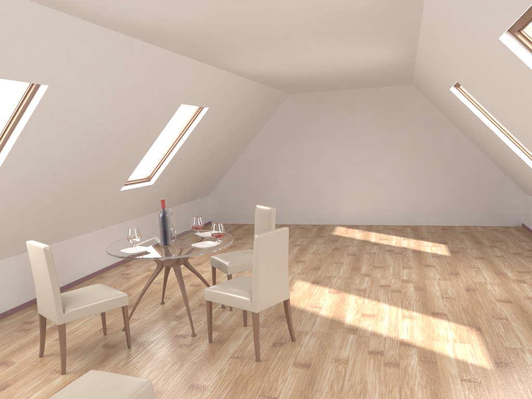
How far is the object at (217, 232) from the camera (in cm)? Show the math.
Opposite edges: (218, 222), (218, 242)
Actual size ≈ 19.1 cm
Size in the image = 242 - 222 = 20 px
Focal length ≈ 460 px
Depth = focal length × actual size / size in the image = 460 × 19.1 / 20 = 439.3 cm
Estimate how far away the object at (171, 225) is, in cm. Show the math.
Opposite edges: (169, 208), (174, 241)
Actual size ≈ 32.2 cm
Size in the image = √((174 - 169)² + (241 - 208)²) = 33 px
Depth = focal length × actual size / size in the image = 460 × 32.2 / 33 = 448.8 cm
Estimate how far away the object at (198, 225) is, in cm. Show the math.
Opposite edges: (199, 215), (196, 234)
Actual size ≈ 19.9 cm
Size in the image = √((199 - 196)² + (234 - 215)²) = 19 px
Depth = focal length × actual size / size in the image = 460 × 19.9 / 19 = 481.8 cm
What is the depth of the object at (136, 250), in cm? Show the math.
Opposite edges: (121, 251), (147, 247)
Actual size ≈ 23.9 cm
Size in the image = √((147 - 121)² + (251 - 247)²) = 26 px
Depth = focal length × actual size / size in the image = 460 × 23.9 / 26 = 422.8 cm
